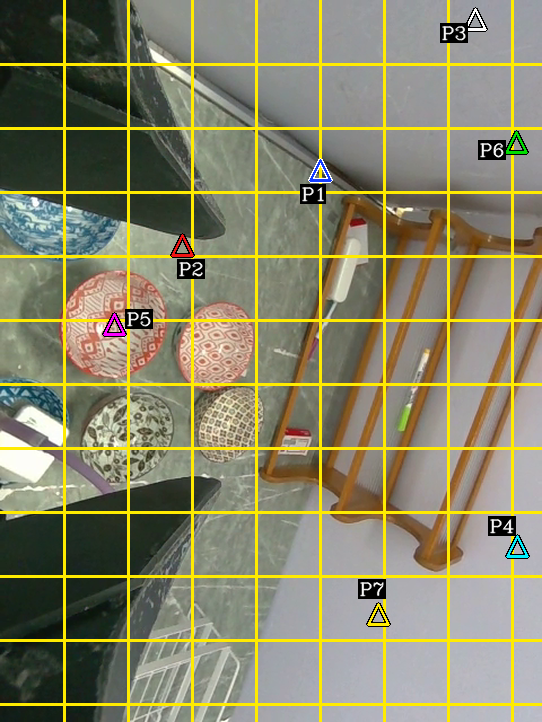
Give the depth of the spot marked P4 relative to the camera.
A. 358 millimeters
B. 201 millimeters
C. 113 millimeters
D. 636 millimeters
D
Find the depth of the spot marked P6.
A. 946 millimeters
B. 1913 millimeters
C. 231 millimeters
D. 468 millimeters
D
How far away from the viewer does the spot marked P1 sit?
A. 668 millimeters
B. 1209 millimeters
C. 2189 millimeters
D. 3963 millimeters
A
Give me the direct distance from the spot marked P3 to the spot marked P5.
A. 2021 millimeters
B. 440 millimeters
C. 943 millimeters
B
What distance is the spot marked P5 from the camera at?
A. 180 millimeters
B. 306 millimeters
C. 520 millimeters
C
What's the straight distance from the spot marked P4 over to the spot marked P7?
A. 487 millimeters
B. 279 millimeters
B
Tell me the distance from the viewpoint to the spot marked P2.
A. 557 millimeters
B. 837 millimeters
A
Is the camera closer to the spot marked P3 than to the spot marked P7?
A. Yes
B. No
A
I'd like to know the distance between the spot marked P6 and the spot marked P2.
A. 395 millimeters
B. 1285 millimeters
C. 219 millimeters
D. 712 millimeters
A
